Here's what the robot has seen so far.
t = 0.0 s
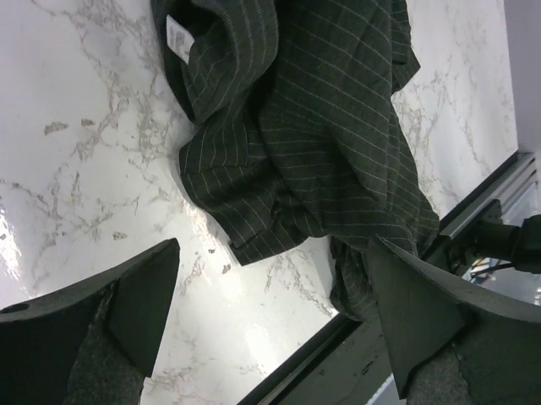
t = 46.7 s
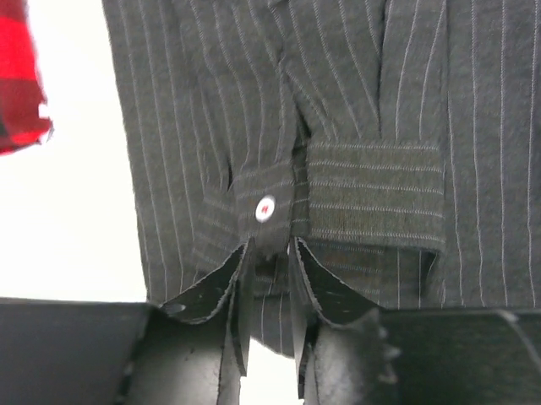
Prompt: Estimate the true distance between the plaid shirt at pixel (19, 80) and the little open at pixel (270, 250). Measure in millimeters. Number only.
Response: 213

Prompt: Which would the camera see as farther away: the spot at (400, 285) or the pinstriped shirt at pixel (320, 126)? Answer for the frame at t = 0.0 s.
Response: pinstriped shirt at pixel (320, 126)

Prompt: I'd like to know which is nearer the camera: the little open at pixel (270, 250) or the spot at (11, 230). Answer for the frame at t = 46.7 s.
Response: little open at pixel (270, 250)

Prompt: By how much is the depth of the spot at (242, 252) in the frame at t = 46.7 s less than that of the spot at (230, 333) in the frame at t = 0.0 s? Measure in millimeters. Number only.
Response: 206

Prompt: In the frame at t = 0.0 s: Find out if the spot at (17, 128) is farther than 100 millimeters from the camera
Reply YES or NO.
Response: YES

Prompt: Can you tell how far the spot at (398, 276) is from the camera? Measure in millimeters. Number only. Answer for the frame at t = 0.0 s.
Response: 113

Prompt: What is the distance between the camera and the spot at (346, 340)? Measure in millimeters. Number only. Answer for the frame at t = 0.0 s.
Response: 430

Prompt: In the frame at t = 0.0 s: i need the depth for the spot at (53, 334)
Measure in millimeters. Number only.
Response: 66

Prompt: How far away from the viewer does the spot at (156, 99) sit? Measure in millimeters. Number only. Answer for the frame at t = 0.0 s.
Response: 273

